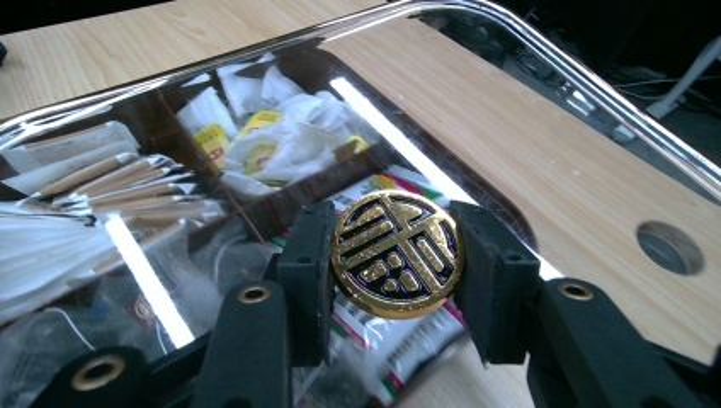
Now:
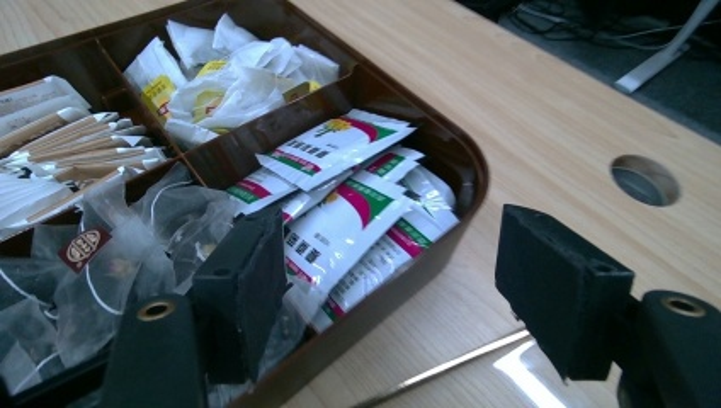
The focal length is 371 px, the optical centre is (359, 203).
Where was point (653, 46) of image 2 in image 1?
[651, 96]
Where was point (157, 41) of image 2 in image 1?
[211, 90]
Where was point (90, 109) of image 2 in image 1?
[140, 150]
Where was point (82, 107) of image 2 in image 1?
[134, 149]
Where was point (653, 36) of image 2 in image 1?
[651, 86]
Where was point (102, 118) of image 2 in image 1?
[156, 162]
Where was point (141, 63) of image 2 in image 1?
[194, 109]
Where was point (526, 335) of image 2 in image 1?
hidden
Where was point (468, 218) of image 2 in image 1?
hidden
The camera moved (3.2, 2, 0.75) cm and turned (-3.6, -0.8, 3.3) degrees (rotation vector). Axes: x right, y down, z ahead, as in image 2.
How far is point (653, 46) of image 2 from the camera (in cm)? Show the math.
Same point in image 1: (651, 96)
Lens distortion: small
Without the rotation = (651, 96) rotated by (3.6, 0.8, -3.3) degrees = (659, 51)
Disparity in x = 659 - 653 = 6 px, too small to triangulate
Depth by eye ≈ 153.6 cm
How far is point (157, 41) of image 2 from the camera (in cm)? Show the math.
Same point in image 1: (211, 90)
Lens distortion: small
Without the rotation = (211, 90) rotated by (3.6, 0.8, -3.3) degrees = (207, 74)
Disparity in x = 207 - 157 = 50 px
Pixels from centre = 207 - 359 = -152 px
Depth = (focal length × move right - pixels from centre × move ahead) / disparity = (371 × 3.2 - (-152) × 0.75) / 50 = (1187.2 - (-114)) / 50 = 1301.2 / 50 = 26.0 cm
